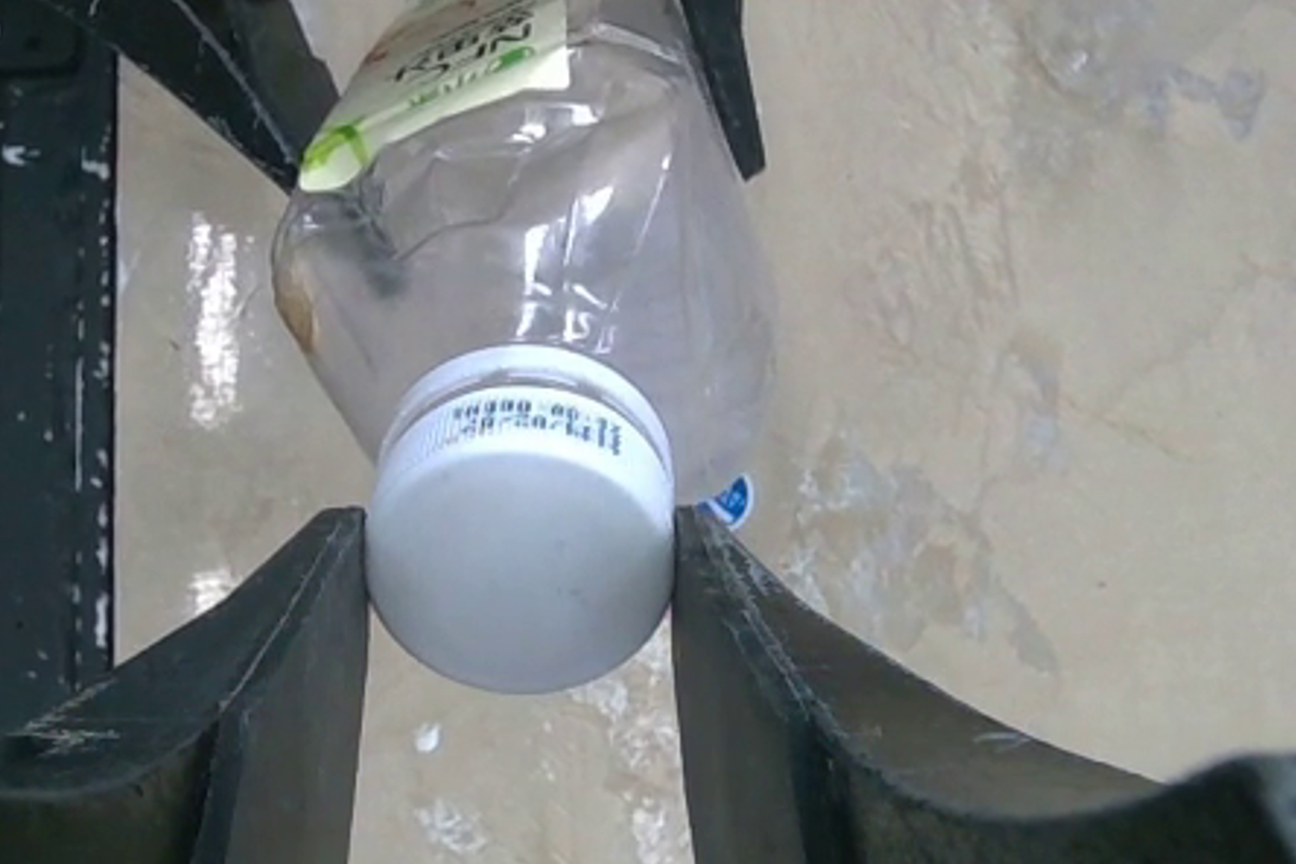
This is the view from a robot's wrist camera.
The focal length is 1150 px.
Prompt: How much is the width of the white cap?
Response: approx. 1.4 inches

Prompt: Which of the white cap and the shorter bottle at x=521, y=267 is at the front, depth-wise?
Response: the white cap

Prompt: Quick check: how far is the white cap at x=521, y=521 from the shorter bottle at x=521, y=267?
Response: approx. 1.9 inches

